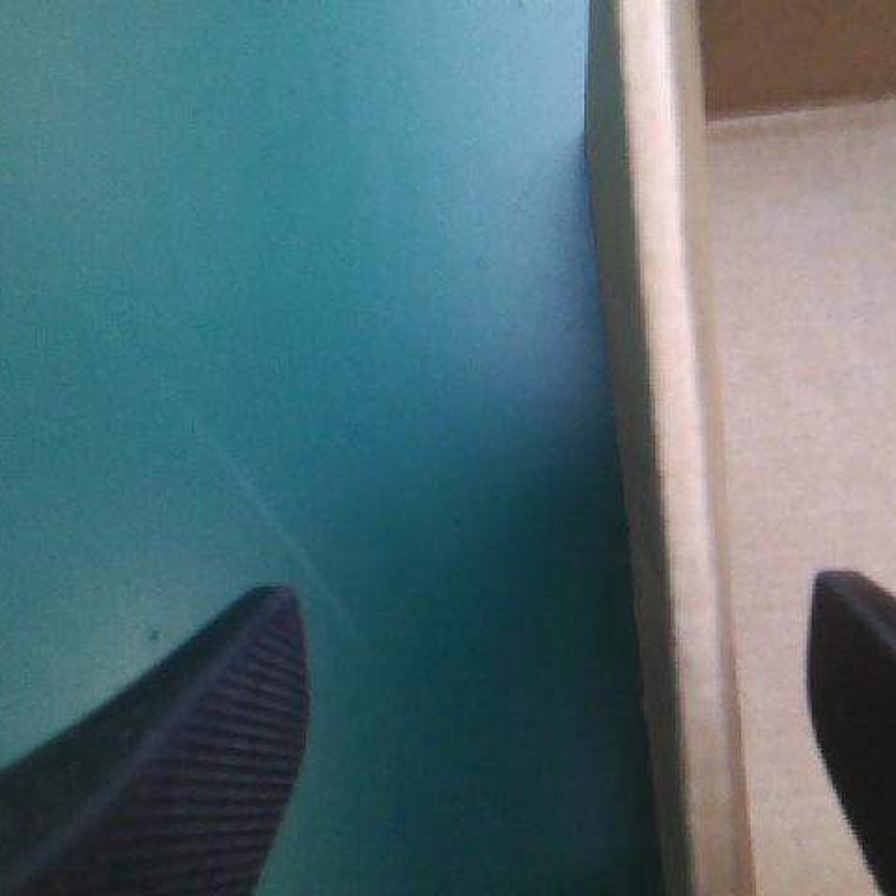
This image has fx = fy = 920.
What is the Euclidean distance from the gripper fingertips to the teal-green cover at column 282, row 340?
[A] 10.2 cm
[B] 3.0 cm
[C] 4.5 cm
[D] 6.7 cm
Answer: [A] 10.2 cm
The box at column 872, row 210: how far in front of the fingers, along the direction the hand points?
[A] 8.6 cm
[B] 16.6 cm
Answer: [A] 8.6 cm
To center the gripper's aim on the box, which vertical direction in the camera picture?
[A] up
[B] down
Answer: [A] up
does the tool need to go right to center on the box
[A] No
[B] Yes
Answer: [B] Yes
